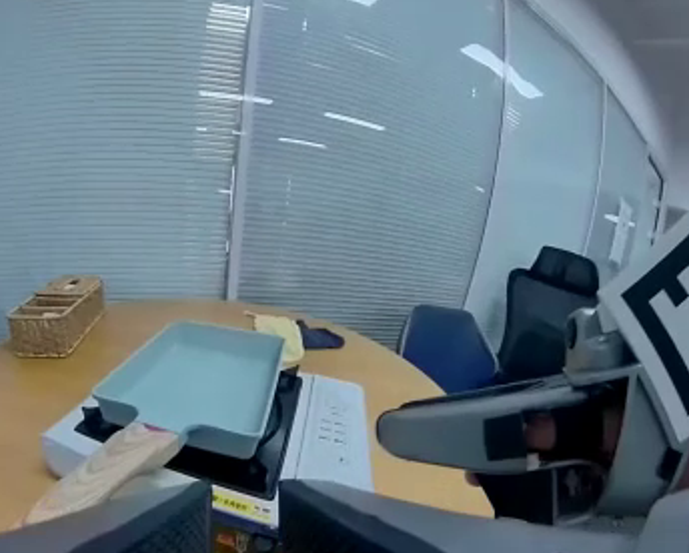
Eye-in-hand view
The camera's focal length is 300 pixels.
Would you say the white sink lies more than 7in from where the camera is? I can't find the white sink in this picture.
Let me know the depth of the surface at (129, 461). 4.6in.
At which pixel can you see a pan, and how far away, in inches? (195, 379), 11.3in
Along the viewing direction, how far away is the surface at (279, 333)? 26.1in.
